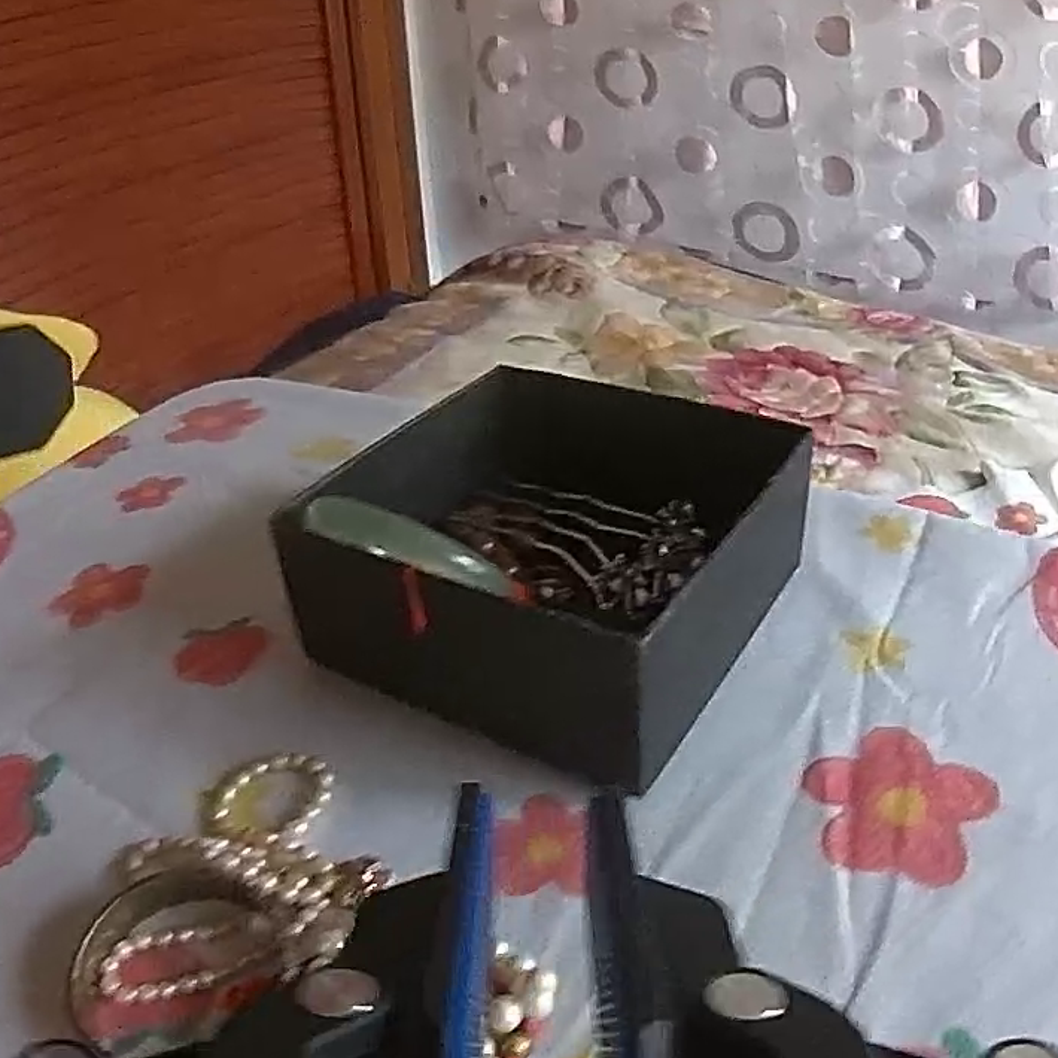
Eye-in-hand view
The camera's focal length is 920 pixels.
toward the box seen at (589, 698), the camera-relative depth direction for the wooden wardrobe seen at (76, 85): closer
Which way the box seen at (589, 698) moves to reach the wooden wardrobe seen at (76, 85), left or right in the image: left.
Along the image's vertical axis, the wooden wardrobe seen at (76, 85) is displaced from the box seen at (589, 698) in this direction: up.
